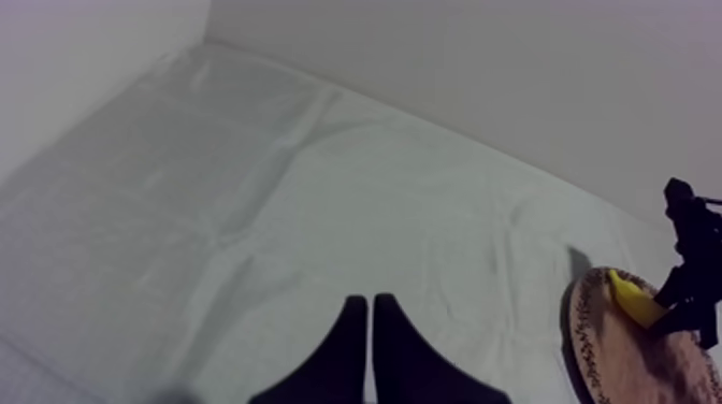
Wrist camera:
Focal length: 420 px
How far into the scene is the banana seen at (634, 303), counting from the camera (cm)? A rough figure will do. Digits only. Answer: 41
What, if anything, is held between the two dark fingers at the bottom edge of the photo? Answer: Nothing is visible between those fingers.
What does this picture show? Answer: A robot's wrist camera looks down on a pale, creased cloth by plain walls, with a yellow banana-like object on a round brown board at the right, next to a dark mechanical arm or gripper.
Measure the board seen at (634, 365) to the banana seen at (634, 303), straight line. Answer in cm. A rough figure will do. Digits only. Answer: 9
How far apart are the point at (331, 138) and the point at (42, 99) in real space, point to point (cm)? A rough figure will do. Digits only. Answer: 36
